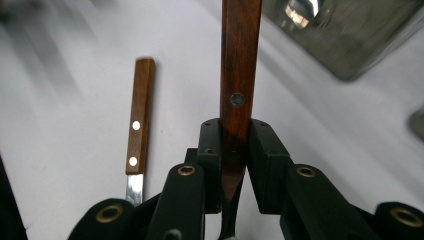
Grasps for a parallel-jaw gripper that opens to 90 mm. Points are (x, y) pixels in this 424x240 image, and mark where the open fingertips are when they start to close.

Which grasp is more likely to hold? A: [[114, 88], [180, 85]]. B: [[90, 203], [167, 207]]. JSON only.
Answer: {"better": "A", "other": "misses"}

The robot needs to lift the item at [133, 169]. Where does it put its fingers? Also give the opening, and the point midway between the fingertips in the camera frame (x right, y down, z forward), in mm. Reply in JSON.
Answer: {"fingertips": [[123, 116], [164, 114]], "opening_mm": 37, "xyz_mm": [-56, -4, 179]}

